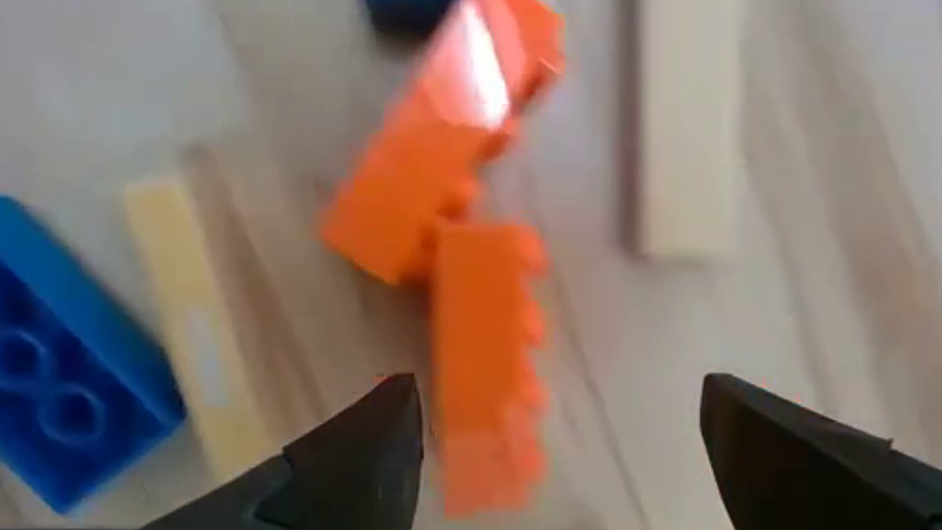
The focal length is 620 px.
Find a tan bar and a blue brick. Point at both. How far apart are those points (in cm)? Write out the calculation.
Tan bar: pixel (685, 114), depth ≈ 14.9 cm
Blue brick: pixel (21, 360), depth ≈ 13.4 cm
Difference across the image ≈ 16.1 cm
Depth difference = 14.9 - 13.4 = 1.5 cm
Straight-line distance = √(difference across the image² + depth difference²) = √(16.1² + 1.5²) = 16.2 cm
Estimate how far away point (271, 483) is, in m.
0.068
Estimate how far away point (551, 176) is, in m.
0.162
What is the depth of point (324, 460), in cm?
7.4
